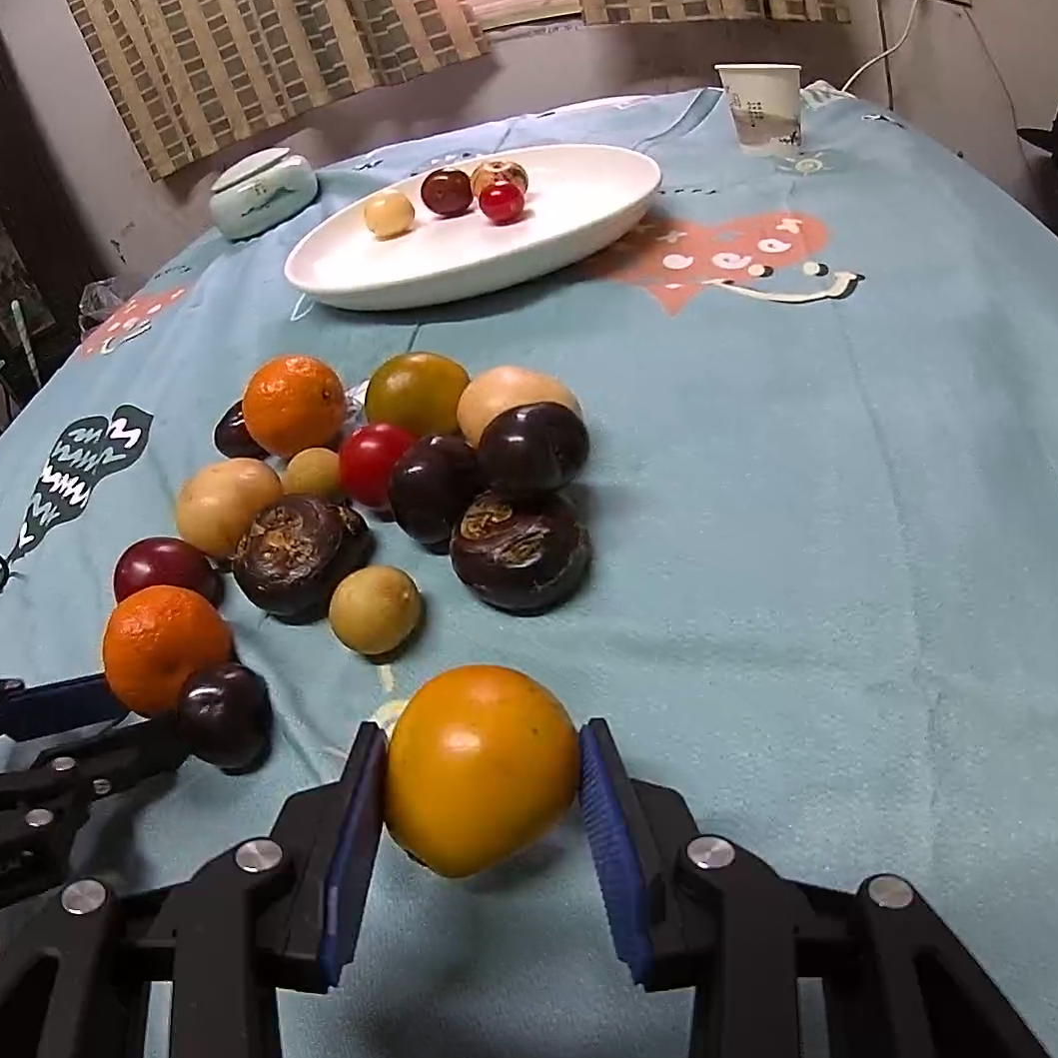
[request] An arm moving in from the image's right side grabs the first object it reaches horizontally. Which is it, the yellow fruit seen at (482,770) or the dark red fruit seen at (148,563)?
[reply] the yellow fruit
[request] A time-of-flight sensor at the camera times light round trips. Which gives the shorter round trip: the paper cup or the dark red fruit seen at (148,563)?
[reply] the dark red fruit
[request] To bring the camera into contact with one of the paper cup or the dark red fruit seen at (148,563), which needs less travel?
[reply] the dark red fruit
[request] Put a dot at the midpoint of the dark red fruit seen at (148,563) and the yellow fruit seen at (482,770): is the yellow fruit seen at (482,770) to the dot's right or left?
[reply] right
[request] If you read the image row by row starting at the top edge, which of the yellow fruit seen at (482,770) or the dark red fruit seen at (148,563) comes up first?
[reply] the dark red fruit
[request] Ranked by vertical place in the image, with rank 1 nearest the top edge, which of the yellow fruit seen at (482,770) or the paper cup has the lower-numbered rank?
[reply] the paper cup
